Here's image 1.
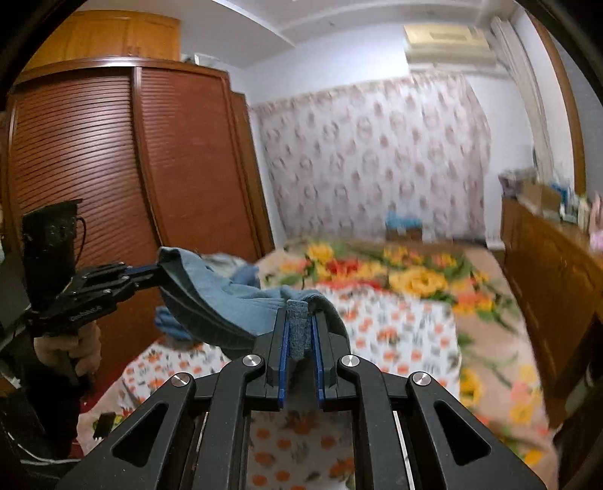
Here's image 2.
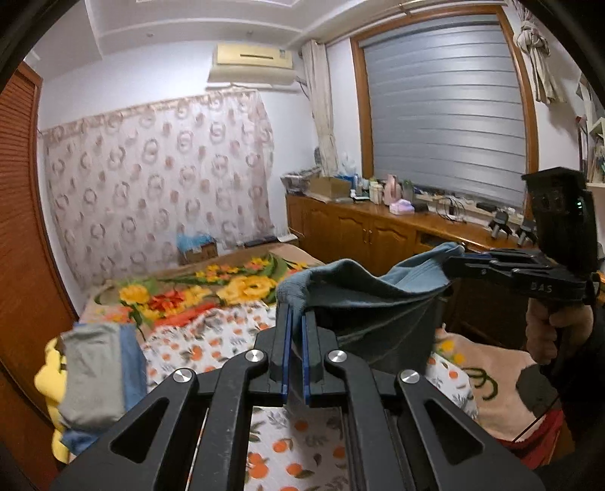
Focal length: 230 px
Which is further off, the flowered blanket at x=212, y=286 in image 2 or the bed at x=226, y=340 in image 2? The flowered blanket.
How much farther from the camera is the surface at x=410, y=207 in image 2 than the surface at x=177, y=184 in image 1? 1.2 ft.
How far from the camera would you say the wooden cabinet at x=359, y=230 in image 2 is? 5.4 ft.
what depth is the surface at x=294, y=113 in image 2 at 6.8 ft.
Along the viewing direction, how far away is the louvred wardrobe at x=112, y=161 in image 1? 2.5 ft.
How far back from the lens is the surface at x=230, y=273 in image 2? 4.5 ft.
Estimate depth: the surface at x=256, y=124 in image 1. 7.6 ft.
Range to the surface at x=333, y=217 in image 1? 7.7 ft.
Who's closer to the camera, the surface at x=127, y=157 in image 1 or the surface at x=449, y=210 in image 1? The surface at x=127, y=157 in image 1.
